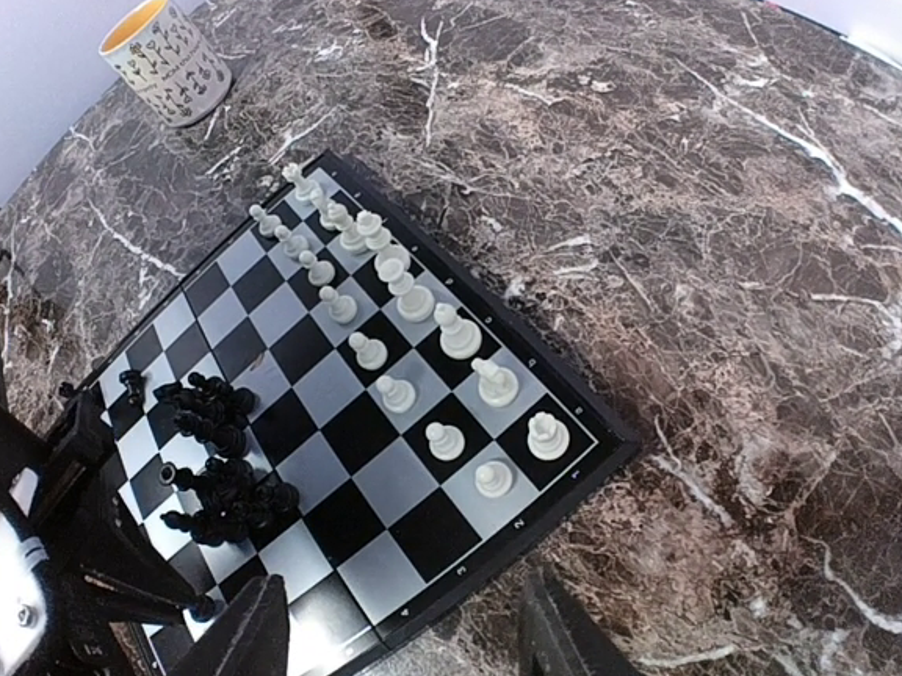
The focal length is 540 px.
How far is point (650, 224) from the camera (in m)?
0.264
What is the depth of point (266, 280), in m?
0.324
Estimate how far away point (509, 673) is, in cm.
19.8
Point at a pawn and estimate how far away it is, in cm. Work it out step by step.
Position in the image: (343, 307)
Opposite edges: (320, 298), (354, 313)
Size in pixels = √((354 - 320)² + (313 - 298)²) = 37 px
Actual size ≈ 2.1 cm
Depth = focal length · actual size / size in pixels = 540 · 2.1 / 37 = 30.6 cm
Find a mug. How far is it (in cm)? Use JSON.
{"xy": [158, 52], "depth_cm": 40.8}
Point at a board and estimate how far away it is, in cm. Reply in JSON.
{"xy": [392, 537], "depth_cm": 22.9}
